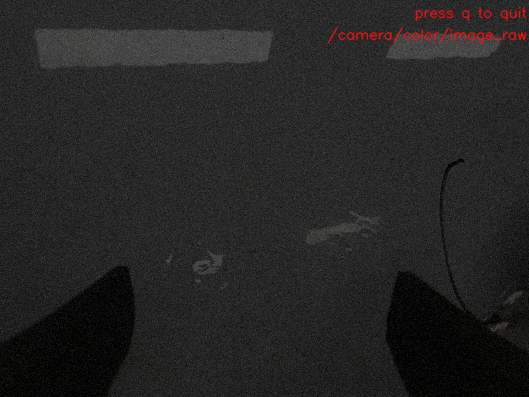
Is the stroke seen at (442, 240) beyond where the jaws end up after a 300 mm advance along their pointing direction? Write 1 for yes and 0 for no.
0
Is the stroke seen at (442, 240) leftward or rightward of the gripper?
Right
